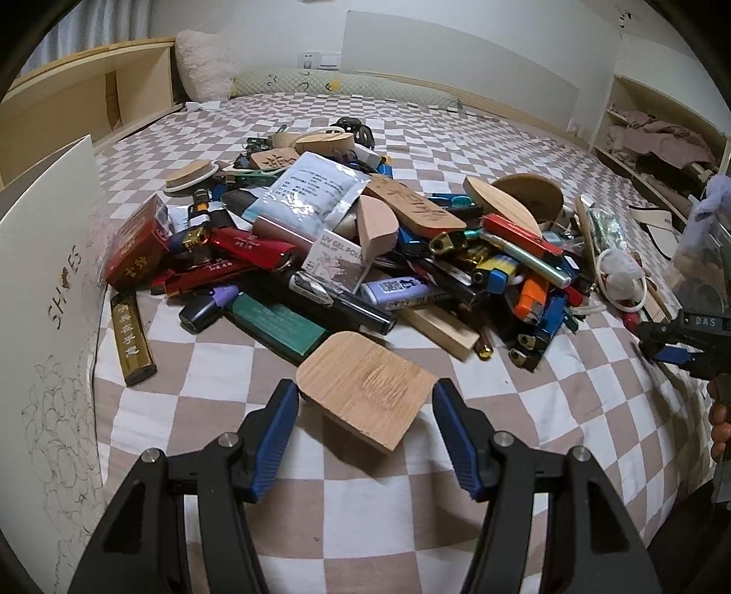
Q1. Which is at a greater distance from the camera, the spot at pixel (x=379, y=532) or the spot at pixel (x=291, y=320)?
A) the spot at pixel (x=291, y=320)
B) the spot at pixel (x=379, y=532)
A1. A

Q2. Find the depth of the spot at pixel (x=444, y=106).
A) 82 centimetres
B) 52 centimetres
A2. A

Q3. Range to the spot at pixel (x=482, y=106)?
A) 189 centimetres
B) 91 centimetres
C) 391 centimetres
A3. B

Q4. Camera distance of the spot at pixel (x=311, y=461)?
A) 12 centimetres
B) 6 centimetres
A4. A

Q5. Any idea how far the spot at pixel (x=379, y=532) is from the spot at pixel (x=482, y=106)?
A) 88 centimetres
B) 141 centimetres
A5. B

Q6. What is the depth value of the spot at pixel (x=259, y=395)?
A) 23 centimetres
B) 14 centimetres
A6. B

